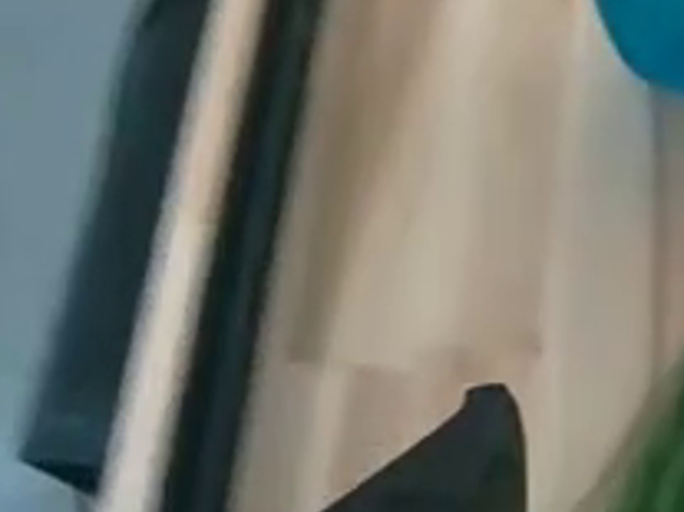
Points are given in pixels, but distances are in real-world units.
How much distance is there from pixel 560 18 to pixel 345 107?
89 millimetres

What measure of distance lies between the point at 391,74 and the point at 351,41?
0.070ft

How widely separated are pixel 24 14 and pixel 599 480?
1324mm

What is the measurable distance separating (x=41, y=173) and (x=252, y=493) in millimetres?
1124

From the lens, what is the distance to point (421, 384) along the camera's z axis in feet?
1.216

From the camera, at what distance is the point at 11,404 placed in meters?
1.334

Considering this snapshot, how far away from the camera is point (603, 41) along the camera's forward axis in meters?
0.402

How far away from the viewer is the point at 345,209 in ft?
1.307

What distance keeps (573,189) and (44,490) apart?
3.385 ft

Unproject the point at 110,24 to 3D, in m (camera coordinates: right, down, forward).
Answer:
(-0.286, -0.299, 1.485)

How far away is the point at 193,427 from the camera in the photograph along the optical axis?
14.60 inches

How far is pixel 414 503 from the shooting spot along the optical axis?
0.080 m

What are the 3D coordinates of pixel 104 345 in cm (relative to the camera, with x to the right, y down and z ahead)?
(-15.4, 6.0, 78.0)

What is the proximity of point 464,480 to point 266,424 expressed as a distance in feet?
0.979

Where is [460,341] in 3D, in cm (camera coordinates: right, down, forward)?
(4.2, 3.0, 37.3)

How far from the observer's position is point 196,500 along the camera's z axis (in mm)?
365

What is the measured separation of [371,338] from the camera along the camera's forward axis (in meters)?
0.380

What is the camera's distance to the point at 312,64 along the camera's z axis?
16.59 inches
